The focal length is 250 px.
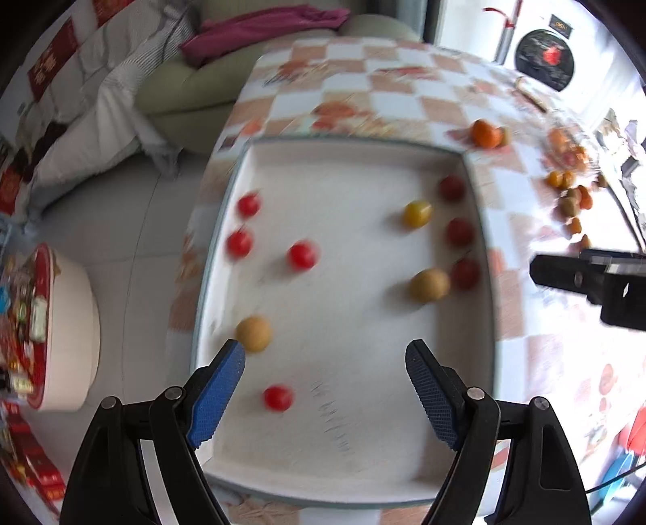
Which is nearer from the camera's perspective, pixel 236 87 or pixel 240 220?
pixel 240 220

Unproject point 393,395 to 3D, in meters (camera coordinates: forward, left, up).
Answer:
(0.162, -0.050, -0.087)

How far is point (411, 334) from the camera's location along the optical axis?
0.575ft

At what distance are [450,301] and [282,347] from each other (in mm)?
136

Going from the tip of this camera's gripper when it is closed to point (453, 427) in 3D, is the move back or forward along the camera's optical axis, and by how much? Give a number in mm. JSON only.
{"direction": "back", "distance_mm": 70}

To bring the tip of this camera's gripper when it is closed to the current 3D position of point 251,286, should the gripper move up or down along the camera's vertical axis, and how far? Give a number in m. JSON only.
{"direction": "up", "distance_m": 0.025}

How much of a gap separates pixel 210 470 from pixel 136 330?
0.954 meters

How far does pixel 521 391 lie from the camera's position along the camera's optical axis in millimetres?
154

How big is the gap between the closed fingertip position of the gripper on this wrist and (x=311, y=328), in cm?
5.3

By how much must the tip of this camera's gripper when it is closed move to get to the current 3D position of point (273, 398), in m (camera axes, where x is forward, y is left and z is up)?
(0.021, 0.035, -0.048)

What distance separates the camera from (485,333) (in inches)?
6.05

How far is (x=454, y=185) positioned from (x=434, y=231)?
0.050 m

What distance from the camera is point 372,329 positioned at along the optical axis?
17.8cm

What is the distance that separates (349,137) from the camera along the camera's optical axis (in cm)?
20.2

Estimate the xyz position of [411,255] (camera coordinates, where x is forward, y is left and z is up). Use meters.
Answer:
(0.195, -0.070, 0.017)

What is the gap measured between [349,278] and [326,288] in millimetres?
20

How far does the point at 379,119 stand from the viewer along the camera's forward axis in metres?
0.251

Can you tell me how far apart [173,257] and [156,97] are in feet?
2.050

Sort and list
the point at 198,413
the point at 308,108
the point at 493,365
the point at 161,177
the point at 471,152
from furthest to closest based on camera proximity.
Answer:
the point at 161,177
the point at 308,108
the point at 471,152
the point at 493,365
the point at 198,413

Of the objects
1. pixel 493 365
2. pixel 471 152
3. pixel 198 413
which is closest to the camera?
pixel 198 413

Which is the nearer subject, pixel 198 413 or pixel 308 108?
pixel 198 413

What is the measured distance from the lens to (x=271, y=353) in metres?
0.178

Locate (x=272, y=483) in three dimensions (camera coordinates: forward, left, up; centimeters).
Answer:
(13.4, 3.9, -15.4)

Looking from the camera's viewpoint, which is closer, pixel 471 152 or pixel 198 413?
pixel 198 413

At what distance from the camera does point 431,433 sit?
0.495ft

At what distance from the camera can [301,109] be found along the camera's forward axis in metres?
0.266

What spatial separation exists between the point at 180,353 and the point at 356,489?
0.185 metres
